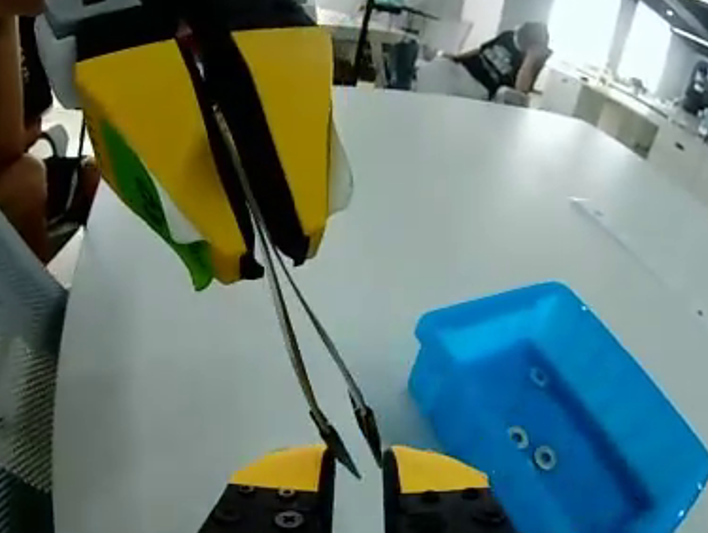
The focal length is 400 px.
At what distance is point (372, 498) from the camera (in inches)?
6.64

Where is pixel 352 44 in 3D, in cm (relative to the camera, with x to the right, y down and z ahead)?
(-1.6, -133.8, 214.7)

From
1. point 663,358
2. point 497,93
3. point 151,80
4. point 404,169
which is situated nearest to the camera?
point 151,80

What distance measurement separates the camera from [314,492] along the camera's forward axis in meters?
0.08

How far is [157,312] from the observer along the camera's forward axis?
0.24 metres

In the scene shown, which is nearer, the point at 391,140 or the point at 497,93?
the point at 391,140

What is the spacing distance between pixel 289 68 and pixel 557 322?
23.5 cm

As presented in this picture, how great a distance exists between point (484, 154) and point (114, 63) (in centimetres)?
56.6

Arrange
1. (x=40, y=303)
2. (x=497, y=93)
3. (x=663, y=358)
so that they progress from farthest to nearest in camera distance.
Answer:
(x=497, y=93) > (x=663, y=358) > (x=40, y=303)

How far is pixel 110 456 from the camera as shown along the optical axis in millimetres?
157

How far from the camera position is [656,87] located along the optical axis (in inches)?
151.77

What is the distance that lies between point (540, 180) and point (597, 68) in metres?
4.66

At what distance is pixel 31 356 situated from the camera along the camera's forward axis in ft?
0.62

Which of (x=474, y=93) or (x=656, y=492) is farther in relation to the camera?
(x=474, y=93)

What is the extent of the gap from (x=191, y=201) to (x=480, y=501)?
8.7cm

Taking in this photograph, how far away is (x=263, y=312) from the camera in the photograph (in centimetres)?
25.3

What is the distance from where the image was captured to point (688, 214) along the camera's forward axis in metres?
0.60

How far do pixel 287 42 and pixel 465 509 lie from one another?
0.11 metres

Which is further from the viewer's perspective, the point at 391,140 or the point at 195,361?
the point at 391,140

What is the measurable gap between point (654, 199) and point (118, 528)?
875 mm

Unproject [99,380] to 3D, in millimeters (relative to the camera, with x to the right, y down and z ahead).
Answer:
(-146, 65, 188)

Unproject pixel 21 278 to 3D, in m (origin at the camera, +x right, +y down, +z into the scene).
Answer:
(-0.219, 0.008, 0.195)

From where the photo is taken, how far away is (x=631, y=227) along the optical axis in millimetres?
466
